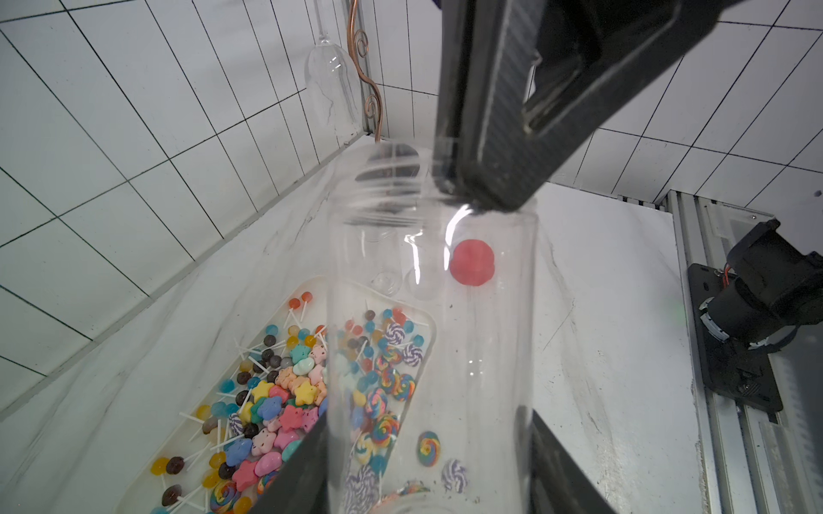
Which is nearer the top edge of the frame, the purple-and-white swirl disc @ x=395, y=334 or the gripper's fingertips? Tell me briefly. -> The purple-and-white swirl disc @ x=395, y=334 is closer to the top edge than the gripper's fingertips.
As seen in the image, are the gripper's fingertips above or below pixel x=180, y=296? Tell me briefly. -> In the image, the gripper's fingertips are below pixel x=180, y=296.
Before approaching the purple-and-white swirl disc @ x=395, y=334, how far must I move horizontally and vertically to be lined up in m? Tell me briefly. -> About 0.007 meters left and 0.045 meters up.
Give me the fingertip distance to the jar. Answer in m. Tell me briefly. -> About 0.042 meters straight-line.
